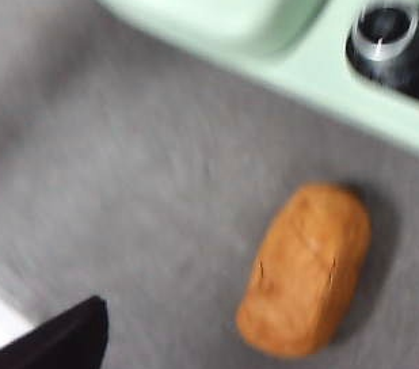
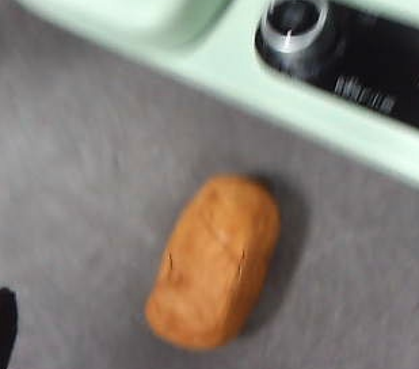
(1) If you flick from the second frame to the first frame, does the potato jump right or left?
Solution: right
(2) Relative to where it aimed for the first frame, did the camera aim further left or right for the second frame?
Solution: right
